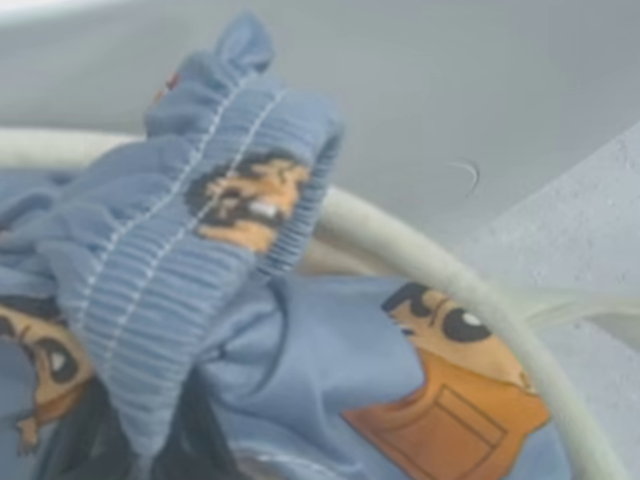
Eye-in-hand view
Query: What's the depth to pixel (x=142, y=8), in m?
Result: 0.141 metres.
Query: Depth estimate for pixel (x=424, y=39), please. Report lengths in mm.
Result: 183 millimetres.
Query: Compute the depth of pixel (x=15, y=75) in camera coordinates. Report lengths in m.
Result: 0.141 metres.
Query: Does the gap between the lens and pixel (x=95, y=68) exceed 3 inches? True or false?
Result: True.
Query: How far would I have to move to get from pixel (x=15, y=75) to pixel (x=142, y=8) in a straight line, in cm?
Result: 3.2 centimetres.
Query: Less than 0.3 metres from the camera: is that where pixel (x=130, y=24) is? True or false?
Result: True.
